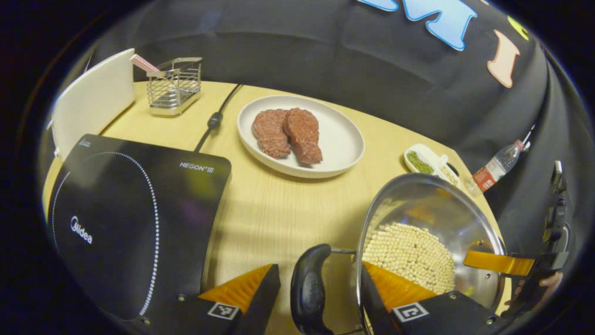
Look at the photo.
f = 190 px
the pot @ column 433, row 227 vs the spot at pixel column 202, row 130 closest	the pot @ column 433, row 227
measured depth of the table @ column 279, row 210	8.6 in
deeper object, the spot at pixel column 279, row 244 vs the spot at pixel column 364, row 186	the spot at pixel column 364, row 186
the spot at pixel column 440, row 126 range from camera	20.3 in
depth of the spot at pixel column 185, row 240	4.8 in
